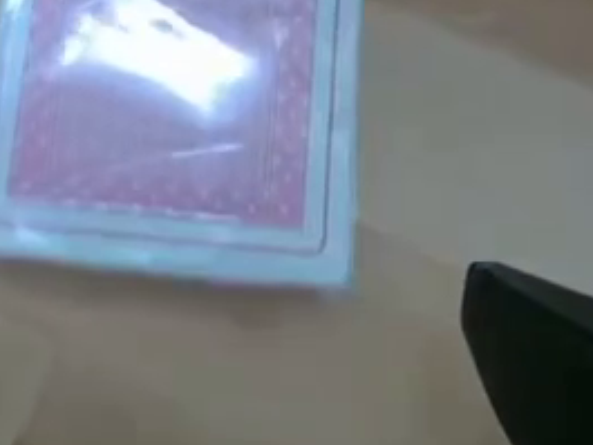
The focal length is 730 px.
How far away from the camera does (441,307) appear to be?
0.480 ft

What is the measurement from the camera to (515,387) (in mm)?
104

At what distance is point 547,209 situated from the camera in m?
0.151

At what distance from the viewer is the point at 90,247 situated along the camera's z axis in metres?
0.119

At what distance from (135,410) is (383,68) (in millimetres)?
82

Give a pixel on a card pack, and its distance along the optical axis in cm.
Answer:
(173, 32), 12.5 cm

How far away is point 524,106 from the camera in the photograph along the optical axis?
0.153 metres

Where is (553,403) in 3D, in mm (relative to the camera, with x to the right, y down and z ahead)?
(30, 21, 97)

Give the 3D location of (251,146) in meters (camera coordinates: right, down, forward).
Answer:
(-0.008, -0.013, 0.125)

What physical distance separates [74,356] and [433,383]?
0.218 feet

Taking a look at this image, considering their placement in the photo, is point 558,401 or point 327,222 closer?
point 558,401

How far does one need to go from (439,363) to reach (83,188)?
0.241 feet

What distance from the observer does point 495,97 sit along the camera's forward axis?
0.152 metres

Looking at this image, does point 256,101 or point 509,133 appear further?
point 509,133

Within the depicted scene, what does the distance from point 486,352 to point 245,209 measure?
0.042m

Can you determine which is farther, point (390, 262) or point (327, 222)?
point (390, 262)

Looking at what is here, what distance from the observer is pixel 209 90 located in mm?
125

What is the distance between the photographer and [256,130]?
0.125 metres
